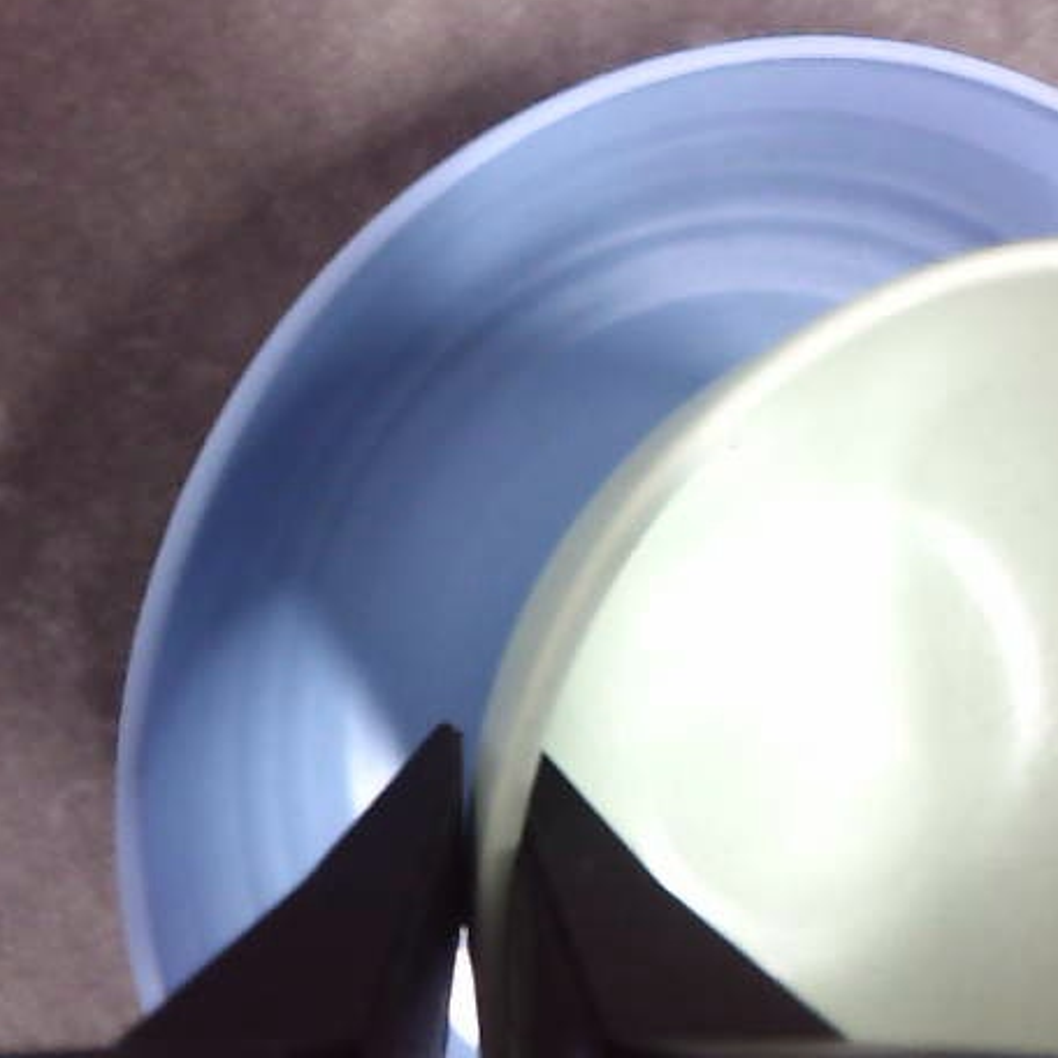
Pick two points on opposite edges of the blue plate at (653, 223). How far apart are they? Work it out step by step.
True size ≈ 15.7 cm
Edges: (126, 705), (1008, 71)
Apparent size = √((1008 − 126)² + (705 − 71)²) = 1086 px
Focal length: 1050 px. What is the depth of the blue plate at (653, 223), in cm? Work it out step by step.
Distance = focal length × true size / apparent size = 1050 × 15.7 / 1086 = 15.2 cm
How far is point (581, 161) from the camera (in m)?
0.15
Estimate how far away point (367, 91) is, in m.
0.16
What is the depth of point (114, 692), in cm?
15.7
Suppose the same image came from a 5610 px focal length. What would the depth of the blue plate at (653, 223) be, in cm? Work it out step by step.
Distance = focal length × true size / apparent size = 5610 × 15.7 / 1086 = 81.1 cm
